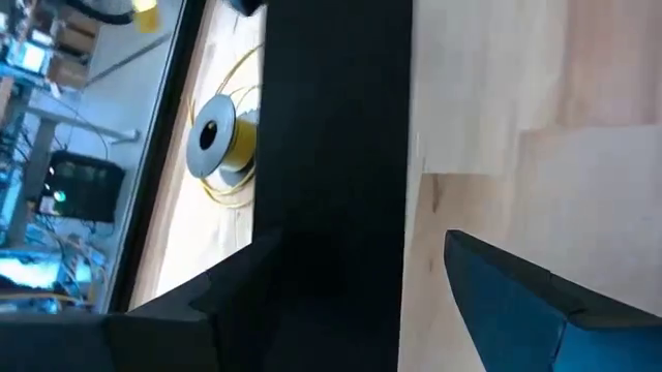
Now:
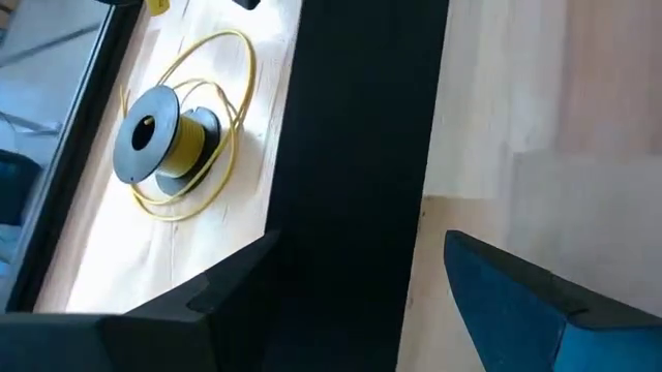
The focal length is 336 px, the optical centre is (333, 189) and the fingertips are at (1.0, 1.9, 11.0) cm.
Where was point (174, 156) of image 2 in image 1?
[233, 152]
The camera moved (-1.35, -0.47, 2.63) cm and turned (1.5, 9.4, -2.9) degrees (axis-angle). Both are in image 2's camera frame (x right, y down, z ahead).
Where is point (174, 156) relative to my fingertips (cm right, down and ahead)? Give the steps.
In image 1: (233, 152)
Lens distortion: small
Corrected for the turn = (233, 152) rotated by (-1.5, -9.4, 2.9) degrees = (172, 152)
Disparity in y = 152 - 156 = -4 px, too small to triangulate
Depth ≈ 20.7 cm
Right of the camera = (x - centre x) * depth / focal length = (174 - 333) * 20.7 / 336 = -9.8 cm
Down from the camera = (y - centre y) * depth / focal length = (156 - 189) * 20.7 / 336 = -2.0 cm
From the fingertips = (right, down, depth) - fingertips = (-9.8, -2.0, 20.7) - (1.0, 1.9, 11.0) = (-10.8, -3.9, 9.7) cm
Between the fingers? no
